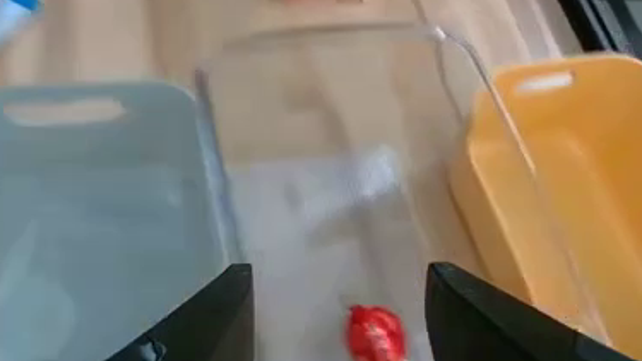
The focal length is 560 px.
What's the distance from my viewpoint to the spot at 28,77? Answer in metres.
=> 0.360 metres
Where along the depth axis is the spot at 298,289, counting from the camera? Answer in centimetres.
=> 33.2 centimetres
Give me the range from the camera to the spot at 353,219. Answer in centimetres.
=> 36.1 centimetres
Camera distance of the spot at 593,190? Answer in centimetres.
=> 40.8 centimetres
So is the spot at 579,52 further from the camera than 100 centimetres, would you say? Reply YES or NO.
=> NO
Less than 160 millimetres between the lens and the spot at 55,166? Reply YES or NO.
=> NO
